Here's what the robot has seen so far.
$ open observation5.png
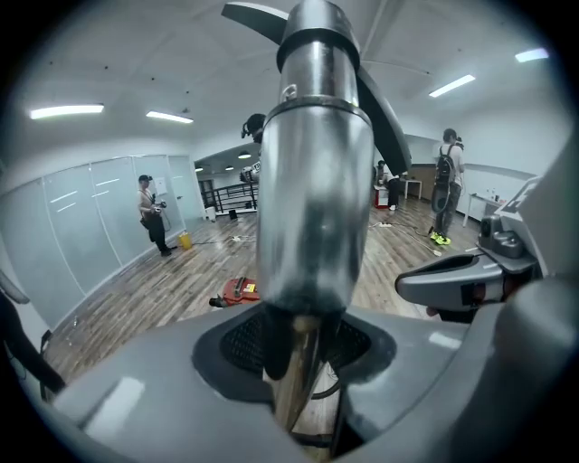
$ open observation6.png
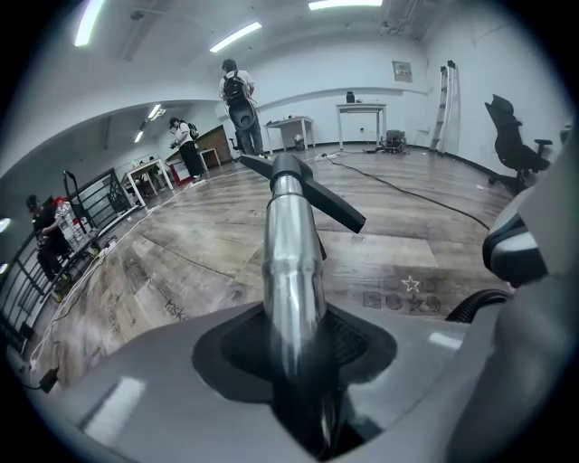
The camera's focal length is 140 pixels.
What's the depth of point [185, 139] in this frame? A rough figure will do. 2.1 metres.
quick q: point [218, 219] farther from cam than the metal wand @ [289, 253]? Yes.
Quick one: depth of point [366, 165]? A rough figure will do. 0.9 metres.
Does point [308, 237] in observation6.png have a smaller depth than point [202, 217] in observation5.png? Yes.
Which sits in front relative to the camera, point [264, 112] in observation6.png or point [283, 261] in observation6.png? Point [283, 261] in observation6.png.
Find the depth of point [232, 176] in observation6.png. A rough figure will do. 1.4 metres.
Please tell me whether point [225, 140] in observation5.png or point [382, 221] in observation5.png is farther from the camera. Point [225, 140] in observation5.png.
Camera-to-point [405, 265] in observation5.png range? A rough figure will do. 1.3 metres.
